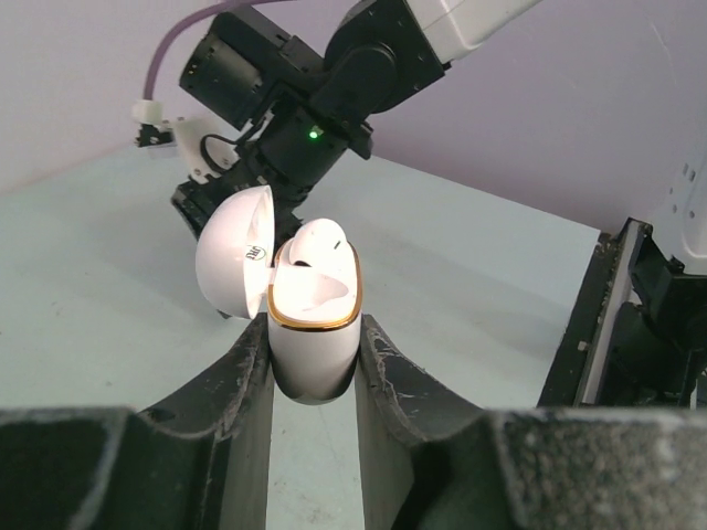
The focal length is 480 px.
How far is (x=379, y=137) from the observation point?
0.837 m

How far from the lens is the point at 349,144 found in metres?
0.338

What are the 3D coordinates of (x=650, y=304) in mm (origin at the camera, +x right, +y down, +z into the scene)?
(237, 31, 392)

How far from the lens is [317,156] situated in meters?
0.332

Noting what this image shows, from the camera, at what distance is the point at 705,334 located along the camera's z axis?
36.6 centimetres

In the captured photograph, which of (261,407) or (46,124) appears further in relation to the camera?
(46,124)

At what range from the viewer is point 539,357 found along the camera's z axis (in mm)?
480

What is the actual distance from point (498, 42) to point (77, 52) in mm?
587

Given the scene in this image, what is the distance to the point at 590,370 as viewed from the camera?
0.470 meters

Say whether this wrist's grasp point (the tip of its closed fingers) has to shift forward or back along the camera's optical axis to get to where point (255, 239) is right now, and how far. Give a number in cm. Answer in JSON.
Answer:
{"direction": "back", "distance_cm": 2.7}

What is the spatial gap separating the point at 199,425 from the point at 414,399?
0.037m

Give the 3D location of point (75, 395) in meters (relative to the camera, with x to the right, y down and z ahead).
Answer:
(-0.237, 0.111, 0.389)

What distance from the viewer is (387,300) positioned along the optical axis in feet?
1.714

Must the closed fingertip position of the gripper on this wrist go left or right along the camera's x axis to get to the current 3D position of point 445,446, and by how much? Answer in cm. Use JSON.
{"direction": "right", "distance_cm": 1.9}

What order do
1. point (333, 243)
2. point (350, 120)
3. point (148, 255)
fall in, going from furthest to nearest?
point (148, 255)
point (350, 120)
point (333, 243)

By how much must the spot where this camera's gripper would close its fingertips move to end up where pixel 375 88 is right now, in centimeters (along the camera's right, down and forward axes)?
(2.4, -12.7, 14.7)

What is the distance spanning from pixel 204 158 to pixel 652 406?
16.85 inches

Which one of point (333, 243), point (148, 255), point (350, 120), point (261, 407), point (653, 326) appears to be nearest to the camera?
point (261, 407)

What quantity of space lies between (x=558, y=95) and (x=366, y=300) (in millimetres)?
407

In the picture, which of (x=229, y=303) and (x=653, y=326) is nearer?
(x=229, y=303)

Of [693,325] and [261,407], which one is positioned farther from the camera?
[693,325]

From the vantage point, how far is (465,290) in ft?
1.801

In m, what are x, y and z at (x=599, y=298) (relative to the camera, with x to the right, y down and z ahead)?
(0.286, 0.039, 0.568)

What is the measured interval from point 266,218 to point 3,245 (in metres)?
0.560

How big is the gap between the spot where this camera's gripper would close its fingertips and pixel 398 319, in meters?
0.359

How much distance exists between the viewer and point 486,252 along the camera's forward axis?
613 millimetres

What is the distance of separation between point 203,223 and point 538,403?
13.15 inches
